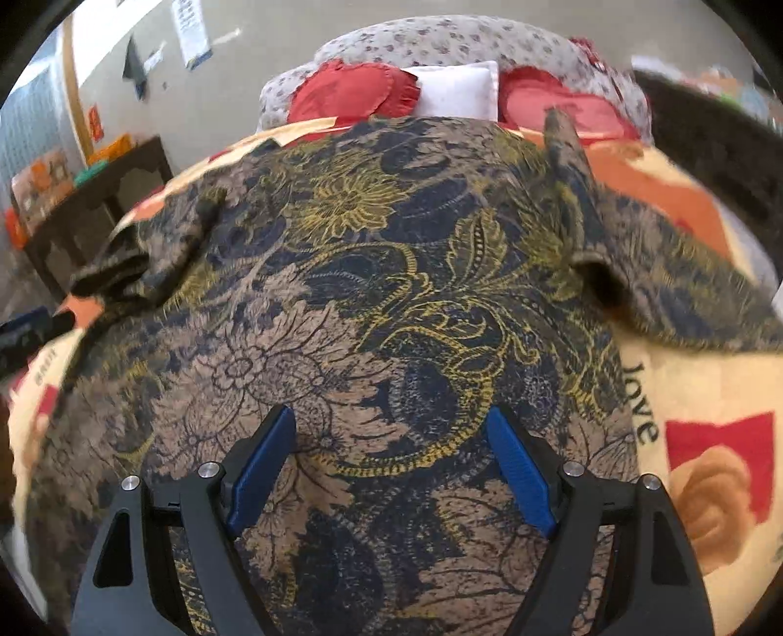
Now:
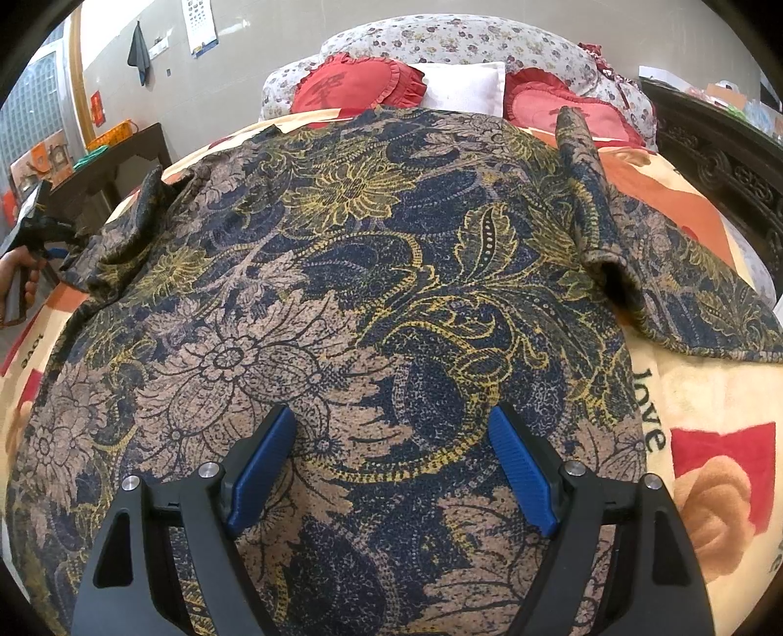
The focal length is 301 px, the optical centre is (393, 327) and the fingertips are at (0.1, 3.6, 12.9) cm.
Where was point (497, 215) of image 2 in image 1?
[487, 221]
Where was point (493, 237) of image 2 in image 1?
[482, 243]
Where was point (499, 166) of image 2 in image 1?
[489, 171]
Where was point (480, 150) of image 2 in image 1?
[471, 157]
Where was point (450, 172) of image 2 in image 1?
[442, 181]
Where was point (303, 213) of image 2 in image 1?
[303, 226]
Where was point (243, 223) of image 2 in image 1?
[247, 238]
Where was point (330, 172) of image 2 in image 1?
[327, 185]
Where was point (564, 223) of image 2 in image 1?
[553, 225]
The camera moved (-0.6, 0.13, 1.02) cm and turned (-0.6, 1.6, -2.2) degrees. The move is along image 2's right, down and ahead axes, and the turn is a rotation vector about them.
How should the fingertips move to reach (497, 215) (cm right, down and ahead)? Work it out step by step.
Same point in image 1: (487, 221)
Lens distortion: too large to triangulate
Depth by eye ≈ 16.9 cm
Right of the camera ≈ 6.5 cm
Down from the camera ≈ -7.0 cm
From the fingertips = (right, down, depth) - fingertips = (6.5, -7.0, 16.9) - (0.1, 3.6, 12.9) = (6.4, -10.6, 4.0) cm
Between the fingers? no
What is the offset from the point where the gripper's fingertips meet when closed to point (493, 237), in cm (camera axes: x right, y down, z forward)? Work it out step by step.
Same point in image 1: (482, 243)
Lens distortion: small
Without the rotation = (482, 243) rotated by (0.6, -1.6, 2.2) degrees = (476, 244)
Disparity in x = 476 - 493 = -17 px
Pixels from centre = 476 - 393 = 83 px
Depth = (focal length × move right - pixels from centre × move ahead) / disparity = (301 × (-0.6) - 83 × 1.02) / (-17) = (-180.6 - 84.66) / (-17) = -265.26 / (-17) = 15.6 cm
Right of the camera ≈ 5.6 cm
Down from the camera ≈ -5.1 cm
From the fingertips = (right, down, depth) - fingertips = (5.6, -5.1, 15.6) - (0.1, 3.6, 12.9) = (5.5, -8.7, 2.7) cm
Between the fingers? no
